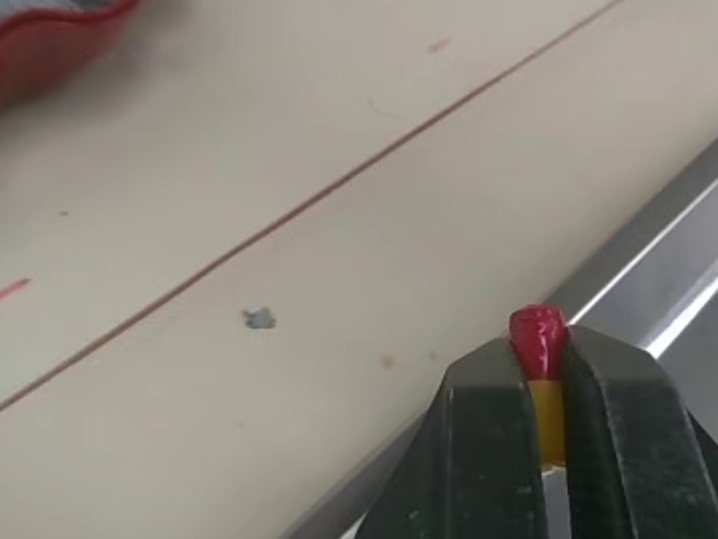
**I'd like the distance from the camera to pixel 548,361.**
I'd say 0.093 meters.

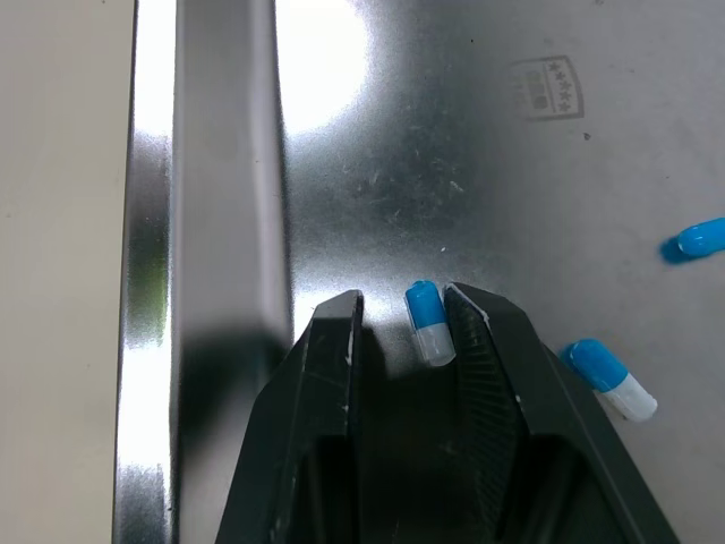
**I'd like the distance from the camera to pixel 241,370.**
I'd say 0.092 meters.

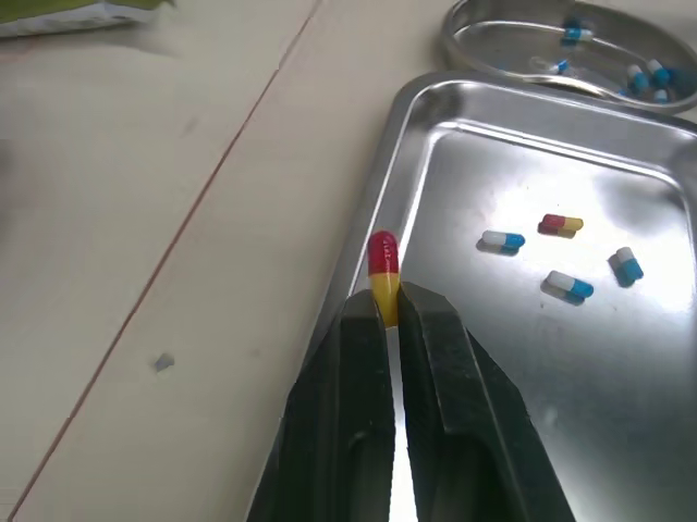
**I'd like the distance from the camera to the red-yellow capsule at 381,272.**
I'd say 0.099 meters.

